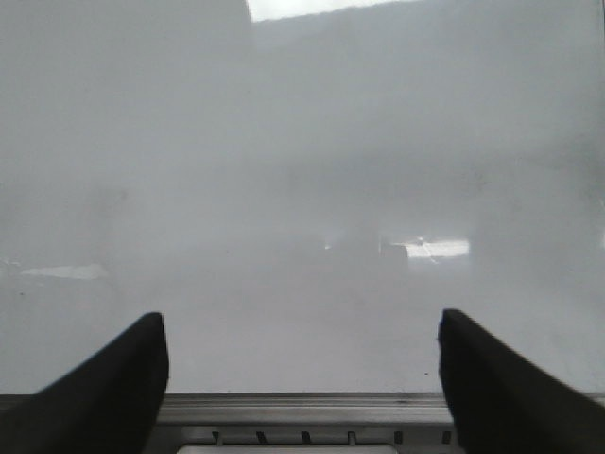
distance from camera to the spot at pixel (374, 27), in cm? Digits only. 29.0
Quick one: depth of the spot at pixel (255, 68), in cm? Digits only. 29.9
What's the distance between the spot at pixel (49, 351) and the spot at pixel (374, 27), in cm? Digits only. 30.4
What's the distance to the spot at pixel (373, 293) from the camera position, in cm? Digits only. 29.3
